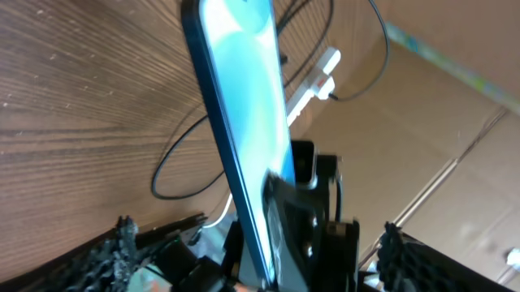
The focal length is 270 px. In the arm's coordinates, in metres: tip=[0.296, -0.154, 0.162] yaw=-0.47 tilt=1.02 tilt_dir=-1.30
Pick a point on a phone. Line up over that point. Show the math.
Phone: pixel (228, 25)
Where the gripper would land: (21, 11)
Offset right in the image ≈ 0.043 m
Offset up in the image ≈ 0.034 m, ignoring height (the point only appears below the landing spot because of the viewpoint)
Image right, in the arm's axes = (cos(yaw), sin(yaw)) = (cos(-0.47), sin(-0.47)) = (0.892, -0.453)
Image up, in the arm's axes = (-sin(yaw), cos(yaw)) = (0.453, 0.892)
Move = offset right × image right + offset up × image up = 0.043 × (0.892, -0.453) + 0.034 × (0.453, 0.892) = (0.054, 0.011) m
Target = tip + move = (0.296, -0.154) + (0.054, 0.011) = (0.350, -0.143) m
Length of the move = √(0.054² + 0.011²) = 0.055 m
Lined up to begin with (within 0.02 m)? 0.055 ≥ 0.02, so no
